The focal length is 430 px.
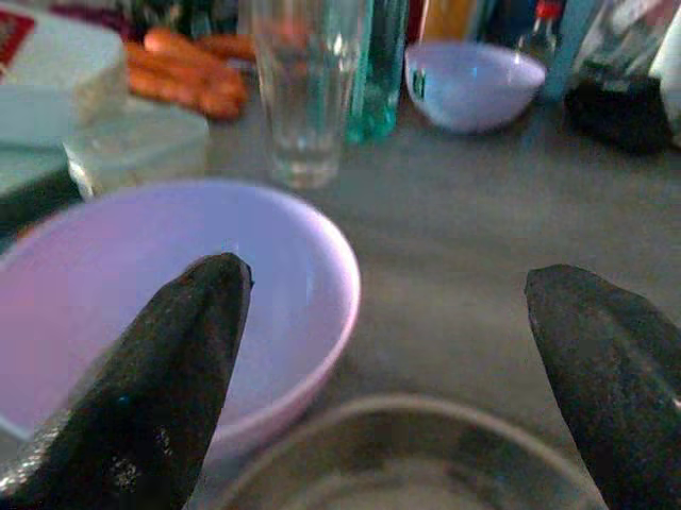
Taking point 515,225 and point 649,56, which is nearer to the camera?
point 515,225

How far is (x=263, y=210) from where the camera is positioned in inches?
8.36

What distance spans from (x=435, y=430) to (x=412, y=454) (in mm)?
12

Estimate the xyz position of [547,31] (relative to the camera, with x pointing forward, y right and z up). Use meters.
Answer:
(0.441, 0.213, 0.223)

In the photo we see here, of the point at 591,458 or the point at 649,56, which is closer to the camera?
the point at 591,458

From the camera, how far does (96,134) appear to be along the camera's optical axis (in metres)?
0.282

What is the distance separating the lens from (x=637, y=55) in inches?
17.14

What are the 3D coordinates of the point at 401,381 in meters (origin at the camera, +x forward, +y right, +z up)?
(0.201, 0.029, -0.063)

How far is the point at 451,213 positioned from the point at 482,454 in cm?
20.0

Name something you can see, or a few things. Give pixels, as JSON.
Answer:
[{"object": "bowl", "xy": [161, 276]}]

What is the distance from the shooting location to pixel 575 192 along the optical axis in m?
0.361

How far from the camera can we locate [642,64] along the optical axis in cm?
43.6

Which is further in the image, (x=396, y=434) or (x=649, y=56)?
(x=649, y=56)

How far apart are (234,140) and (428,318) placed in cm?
24.2

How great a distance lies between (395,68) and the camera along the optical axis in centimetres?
36.9

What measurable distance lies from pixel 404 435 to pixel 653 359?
112mm

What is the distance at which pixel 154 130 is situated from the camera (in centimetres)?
29.4

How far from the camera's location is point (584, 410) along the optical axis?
7.6cm
